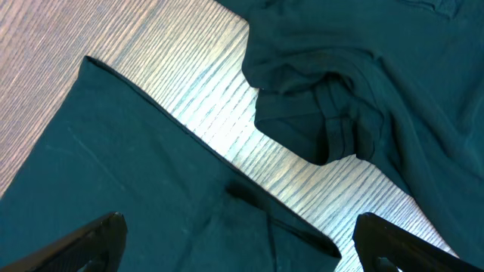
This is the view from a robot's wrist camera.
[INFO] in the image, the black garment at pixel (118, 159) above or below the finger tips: above
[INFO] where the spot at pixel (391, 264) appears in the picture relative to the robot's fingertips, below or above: below
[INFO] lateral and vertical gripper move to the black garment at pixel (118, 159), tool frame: 0.132 metres to the left / 0.063 metres down
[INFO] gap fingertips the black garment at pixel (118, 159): 0.213 metres
